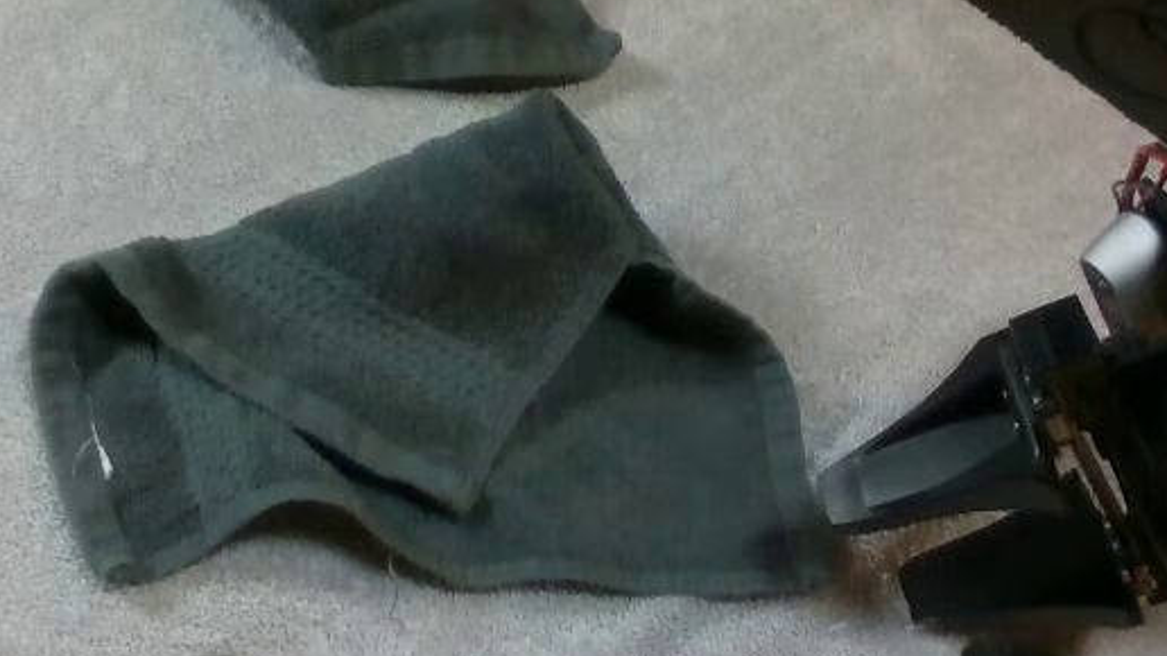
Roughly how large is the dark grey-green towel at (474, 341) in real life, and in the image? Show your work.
True size ≈ 27.0 cm
Edges: (32, 333), (774, 347)
Apparent size = √((774 - 32)² + (347 - 333)²) = 742 px
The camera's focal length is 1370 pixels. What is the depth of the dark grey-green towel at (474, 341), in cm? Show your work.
Distance from the camera = focal length × true size / apparent size = 1370 × 27.0 / 742 = 49.9 cm
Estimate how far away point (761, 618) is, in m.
0.47
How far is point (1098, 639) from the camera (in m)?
0.49
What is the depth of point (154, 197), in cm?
53.0
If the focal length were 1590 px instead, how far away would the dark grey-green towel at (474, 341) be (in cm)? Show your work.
Distance from the camera = focal length × true size / apparent size = 1590 × 27.0 / 742 = 57.9 cm
